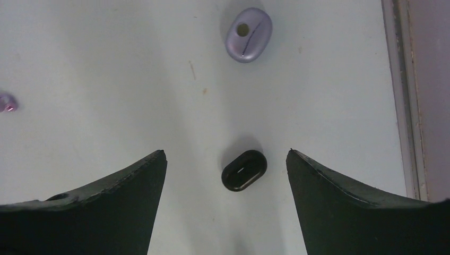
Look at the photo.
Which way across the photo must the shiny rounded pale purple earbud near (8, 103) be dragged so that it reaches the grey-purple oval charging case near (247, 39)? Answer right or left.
right
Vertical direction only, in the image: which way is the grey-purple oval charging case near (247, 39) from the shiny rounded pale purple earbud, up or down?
up
